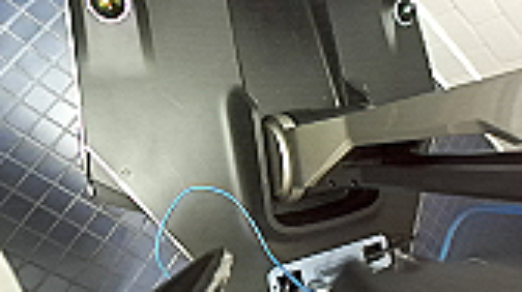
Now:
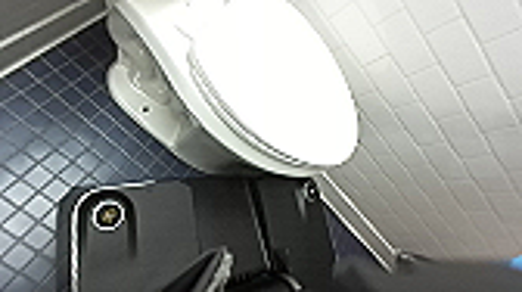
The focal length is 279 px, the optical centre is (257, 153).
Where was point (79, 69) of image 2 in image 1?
out of view
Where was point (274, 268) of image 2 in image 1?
[346, 104]
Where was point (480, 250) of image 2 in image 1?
out of view
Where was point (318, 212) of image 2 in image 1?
[415, 43]
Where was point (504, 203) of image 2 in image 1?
out of view
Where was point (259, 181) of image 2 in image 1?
out of view
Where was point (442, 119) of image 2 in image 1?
out of view
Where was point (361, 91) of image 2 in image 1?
out of view
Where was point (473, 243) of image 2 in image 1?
out of view
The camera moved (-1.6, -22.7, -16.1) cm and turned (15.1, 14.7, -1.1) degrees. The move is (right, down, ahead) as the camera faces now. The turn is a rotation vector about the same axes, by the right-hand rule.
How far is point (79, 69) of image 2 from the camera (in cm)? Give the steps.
Match in image 1: out of view, so can't triangulate
Estimated depth ≈ 80.8 cm
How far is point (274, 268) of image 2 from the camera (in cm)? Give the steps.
Match in image 1: (346, 104)
Lens distortion: small
With the camera's turn undone = (346, 104) rotated by (-15.1, -14.7, 1.1) degrees = (271, 180)
Parallax in y = 180 - 268 = -88 px
Pixels from centre = 180 - 153 = 27 px
Depth = (focal length × move down - pixels from centre × move ahead) / parallax = (279 × (-22.7) - 27 × (-16.1)) / (-88) = (-6333.3 - (-434.7)) / (-88) = -5898.6 / (-88) = 67.0 cm
